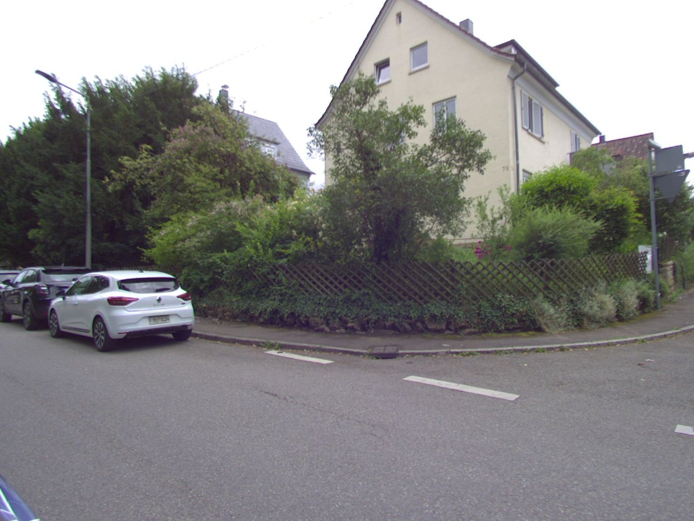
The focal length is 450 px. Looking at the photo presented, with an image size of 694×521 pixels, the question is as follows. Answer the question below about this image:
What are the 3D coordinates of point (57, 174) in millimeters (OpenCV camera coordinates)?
(-12127, -3509, 18774)

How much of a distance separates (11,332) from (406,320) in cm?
928

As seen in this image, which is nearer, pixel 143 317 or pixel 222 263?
pixel 143 317

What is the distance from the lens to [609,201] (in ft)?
38.7

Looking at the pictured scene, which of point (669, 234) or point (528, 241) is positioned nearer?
point (528, 241)

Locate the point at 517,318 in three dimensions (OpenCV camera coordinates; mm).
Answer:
(3368, 1102, 8819)

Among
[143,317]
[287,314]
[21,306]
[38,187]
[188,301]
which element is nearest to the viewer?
[143,317]

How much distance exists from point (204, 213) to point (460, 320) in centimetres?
819

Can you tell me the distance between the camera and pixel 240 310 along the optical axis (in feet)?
35.5

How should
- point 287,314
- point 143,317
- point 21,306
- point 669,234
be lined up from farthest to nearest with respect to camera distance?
point 669,234
point 21,306
point 287,314
point 143,317

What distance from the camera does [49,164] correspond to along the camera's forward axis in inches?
730

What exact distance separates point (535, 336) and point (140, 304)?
7245mm

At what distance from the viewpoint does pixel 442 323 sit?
348 inches

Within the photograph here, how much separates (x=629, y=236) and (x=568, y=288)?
3.97 meters

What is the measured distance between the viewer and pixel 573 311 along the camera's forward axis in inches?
356

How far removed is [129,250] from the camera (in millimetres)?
17839

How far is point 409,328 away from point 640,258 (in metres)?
6.29

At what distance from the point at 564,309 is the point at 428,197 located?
351cm

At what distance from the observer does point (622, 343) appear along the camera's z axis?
7.71m

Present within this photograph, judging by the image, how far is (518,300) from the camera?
352 inches

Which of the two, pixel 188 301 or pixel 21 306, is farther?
pixel 21 306

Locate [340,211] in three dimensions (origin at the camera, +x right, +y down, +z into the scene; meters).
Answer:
(-0.14, -1.02, 9.69)

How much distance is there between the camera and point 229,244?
11915mm
